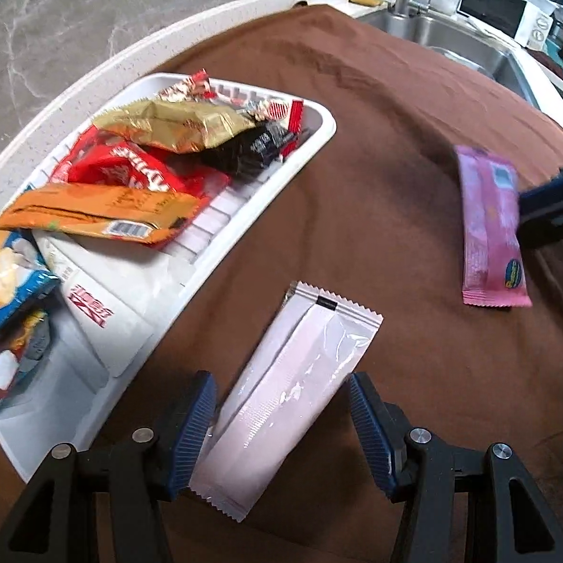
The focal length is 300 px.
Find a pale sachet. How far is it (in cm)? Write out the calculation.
Pixel: (290, 398)
Opposite edges: (239, 377), (314, 421)
Apparent span = sqrt((314 - 239)**2 + (421 - 377)**2) = 87 px
True span ~ 3.6 cm
Distance from the camera = focal length * true span / apparent span = 300 * 3.6 / 87 = 12.4 cm
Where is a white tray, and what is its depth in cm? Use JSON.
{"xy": [318, 128], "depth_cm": 14.7}
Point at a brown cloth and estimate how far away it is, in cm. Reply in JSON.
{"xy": [384, 237], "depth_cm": 15.1}
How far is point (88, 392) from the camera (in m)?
0.119
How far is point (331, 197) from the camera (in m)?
0.161
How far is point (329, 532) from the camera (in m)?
0.102
